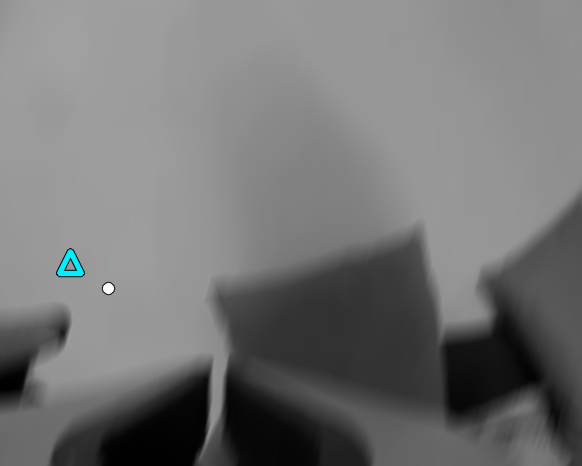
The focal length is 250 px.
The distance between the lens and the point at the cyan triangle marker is 0.581 m.
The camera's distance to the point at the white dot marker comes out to 0.586 m.
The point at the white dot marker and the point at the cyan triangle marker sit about 0.175 m from each other.
